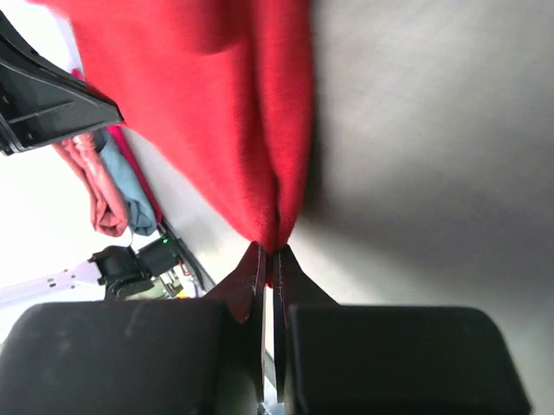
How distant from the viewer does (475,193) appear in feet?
0.248

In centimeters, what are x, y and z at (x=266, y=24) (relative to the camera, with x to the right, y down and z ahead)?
(-0.3, -5.1, 9.4)

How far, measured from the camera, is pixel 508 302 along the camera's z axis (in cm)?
8.3

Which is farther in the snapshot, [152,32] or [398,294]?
[152,32]

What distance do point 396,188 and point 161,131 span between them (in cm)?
16.2

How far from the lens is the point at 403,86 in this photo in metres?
0.077

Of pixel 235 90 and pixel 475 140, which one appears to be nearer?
pixel 475 140

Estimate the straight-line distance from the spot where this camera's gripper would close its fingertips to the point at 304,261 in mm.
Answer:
36

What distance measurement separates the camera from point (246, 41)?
0.106m

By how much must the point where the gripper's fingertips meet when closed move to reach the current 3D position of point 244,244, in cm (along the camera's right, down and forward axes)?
(-2.3, 1.0, 11.0)

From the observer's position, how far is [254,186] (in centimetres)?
12.8

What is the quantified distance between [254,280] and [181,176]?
251mm

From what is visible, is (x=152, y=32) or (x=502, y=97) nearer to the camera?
(x=502, y=97)

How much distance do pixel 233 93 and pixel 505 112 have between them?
8.2cm

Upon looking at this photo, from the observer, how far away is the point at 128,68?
0.204 m

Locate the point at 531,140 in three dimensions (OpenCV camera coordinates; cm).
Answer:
(4.6, -1.2, 6.1)

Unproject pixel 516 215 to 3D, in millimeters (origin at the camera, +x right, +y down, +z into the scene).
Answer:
(50, 2, 70)

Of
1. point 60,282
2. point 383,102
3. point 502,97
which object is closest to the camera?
point 502,97

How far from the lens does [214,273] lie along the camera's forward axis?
0.469m

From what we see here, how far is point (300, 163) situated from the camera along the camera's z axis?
0.383 ft

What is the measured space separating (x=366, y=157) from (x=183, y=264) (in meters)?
0.596

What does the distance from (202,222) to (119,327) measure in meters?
0.331

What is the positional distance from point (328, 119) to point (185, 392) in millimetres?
90

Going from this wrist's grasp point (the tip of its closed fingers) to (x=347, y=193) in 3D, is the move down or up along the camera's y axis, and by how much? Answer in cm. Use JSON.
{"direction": "up", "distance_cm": 2.3}

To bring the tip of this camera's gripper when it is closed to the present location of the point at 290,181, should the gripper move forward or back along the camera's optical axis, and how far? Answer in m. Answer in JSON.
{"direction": "back", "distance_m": 0.029}

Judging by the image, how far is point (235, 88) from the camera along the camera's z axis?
11.5cm

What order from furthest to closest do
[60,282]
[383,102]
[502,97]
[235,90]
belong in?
[60,282] > [235,90] > [383,102] > [502,97]
